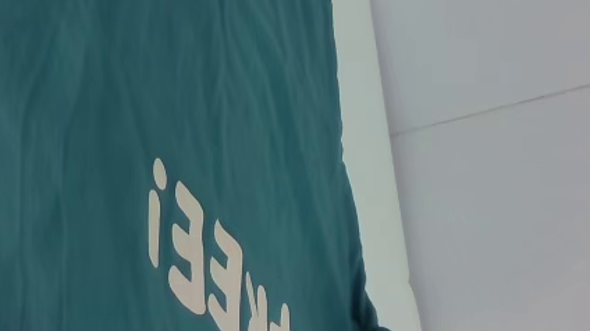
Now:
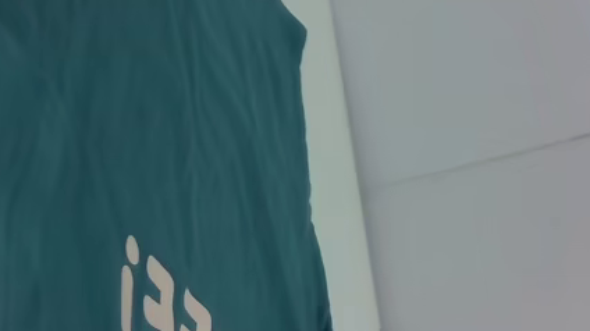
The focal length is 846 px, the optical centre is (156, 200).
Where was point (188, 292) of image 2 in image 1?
[218, 224]
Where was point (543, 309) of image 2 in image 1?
[581, 256]
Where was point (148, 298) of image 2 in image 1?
[176, 226]
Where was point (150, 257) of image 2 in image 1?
[179, 184]
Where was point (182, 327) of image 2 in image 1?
[213, 260]
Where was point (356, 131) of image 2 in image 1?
[387, 73]
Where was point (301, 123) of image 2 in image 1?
[332, 58]
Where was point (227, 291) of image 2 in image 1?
[258, 226]
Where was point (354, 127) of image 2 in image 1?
[384, 69]
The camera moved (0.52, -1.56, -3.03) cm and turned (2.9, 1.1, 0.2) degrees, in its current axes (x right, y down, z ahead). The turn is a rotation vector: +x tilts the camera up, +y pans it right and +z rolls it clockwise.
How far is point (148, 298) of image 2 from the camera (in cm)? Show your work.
In image 1: (176, 226)
Lens distortion: small
Corrected for the turn = (176, 226) rotated by (-2.9, -1.1, -0.2) degrees = (160, 269)
Parallax in y = 269 - 298 = -29 px
Pixels from centre = 269 - 200 = 69 px
Depth = (focal length * move down - pixels from centre * move ahead) / parallax = (846 * (-1.56) - 69 * (-3.03)) / (-29) = (-1319.76 - (-209.07)) / (-29) = -1110.69 / (-29) = 38.3 cm
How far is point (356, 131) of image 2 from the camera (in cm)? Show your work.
In image 1: (387, 73)
Lens distortion: small
Corrected for the turn = (387, 73) rotated by (-2.9, -1.1, -0.2) degrees = (368, 116)
Parallax in y = 116 - 131 = -15 px
Pixels from centre = 116 - 200 = -84 px
Depth = (focal length * move down - pixels from centre * move ahead) / parallax = (846 * (-1.56) - (-84) * (-3.03)) / (-15) = (-1319.76 - 254.52) / (-15) = -1574.28 / (-15) = 105.0 cm
